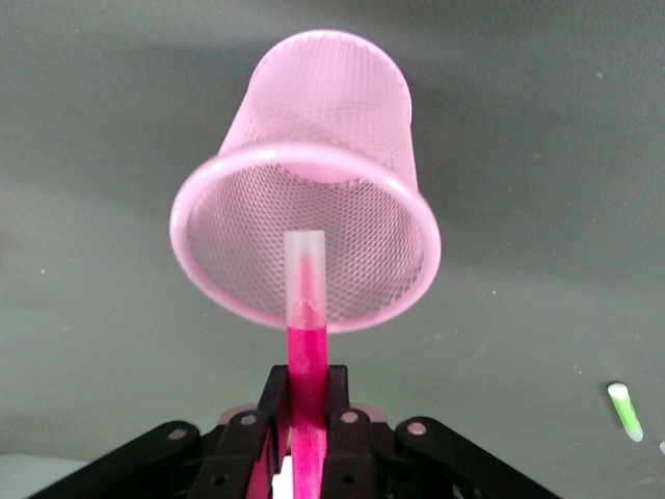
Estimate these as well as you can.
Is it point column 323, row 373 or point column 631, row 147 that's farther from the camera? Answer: point column 631, row 147
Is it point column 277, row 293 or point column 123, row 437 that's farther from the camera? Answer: point column 123, row 437
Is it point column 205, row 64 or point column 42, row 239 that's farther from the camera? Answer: point column 42, row 239
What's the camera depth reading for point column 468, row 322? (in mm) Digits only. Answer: 326
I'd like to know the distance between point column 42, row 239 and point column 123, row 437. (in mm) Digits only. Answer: 454
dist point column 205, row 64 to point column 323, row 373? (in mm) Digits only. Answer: 150
